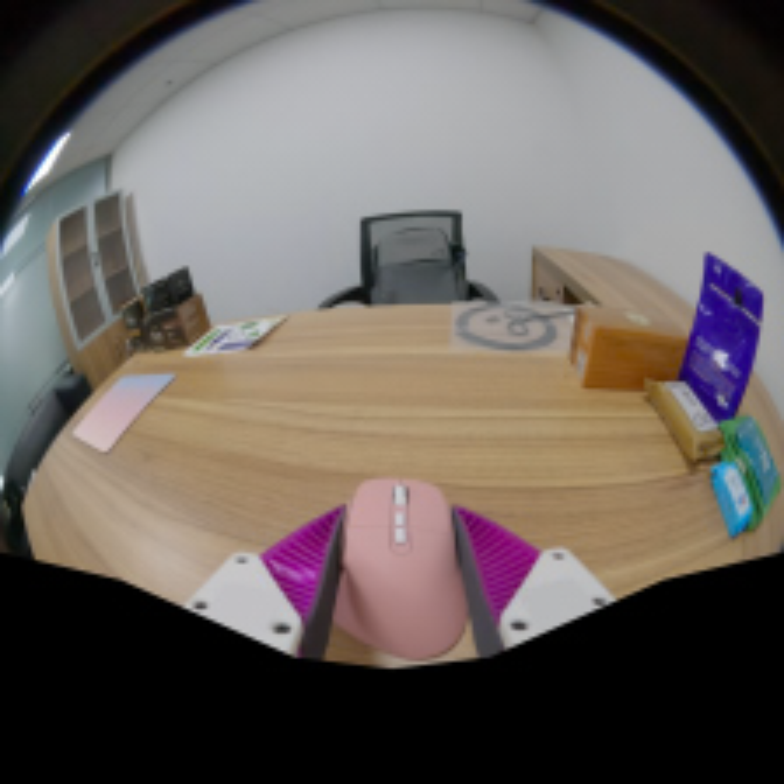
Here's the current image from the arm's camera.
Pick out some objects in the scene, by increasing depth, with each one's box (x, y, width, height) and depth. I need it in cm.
brown cardboard box: [570, 304, 116, 84]; 25.7 cm
brown cardboard box: [144, 294, 66, 56]; 52.9 cm
white paper booklet: [186, 315, 101, 42]; 55.1 cm
black mesh office chair: [318, 210, 179, 98]; 103.5 cm

